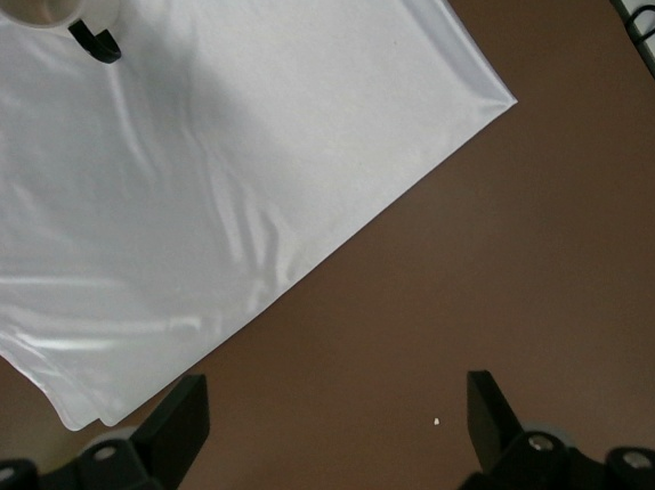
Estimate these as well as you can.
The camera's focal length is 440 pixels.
lateral and vertical fingertip move to the white mug at (72, 0): 0.258 metres left, 0.231 metres up
the cloth at (292, 82) separation from fingertips: 0.432 metres
